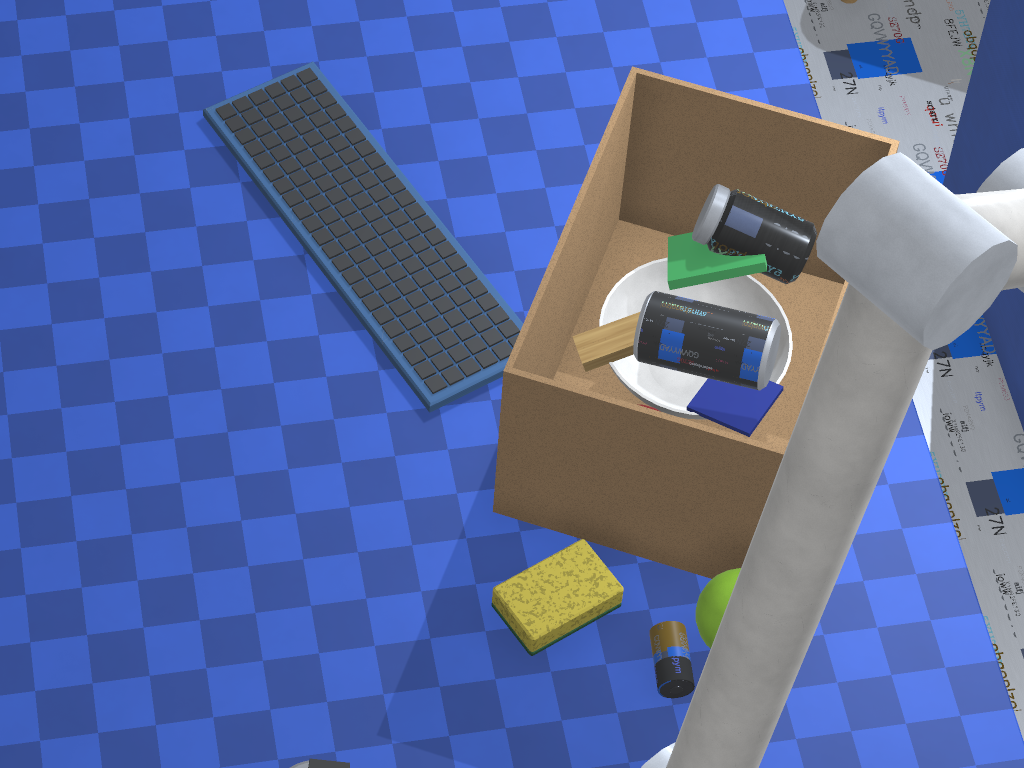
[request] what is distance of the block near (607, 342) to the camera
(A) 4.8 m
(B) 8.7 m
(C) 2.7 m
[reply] C
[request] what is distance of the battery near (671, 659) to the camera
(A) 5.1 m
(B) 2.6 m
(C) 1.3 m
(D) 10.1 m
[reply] B
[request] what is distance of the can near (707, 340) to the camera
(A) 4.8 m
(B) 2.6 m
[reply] B
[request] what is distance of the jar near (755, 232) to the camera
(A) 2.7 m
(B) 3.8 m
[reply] A
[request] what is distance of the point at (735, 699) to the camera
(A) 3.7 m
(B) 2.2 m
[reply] B
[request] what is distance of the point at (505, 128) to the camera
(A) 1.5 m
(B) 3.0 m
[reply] B
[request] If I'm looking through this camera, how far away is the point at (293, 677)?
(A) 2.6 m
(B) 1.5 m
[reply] A
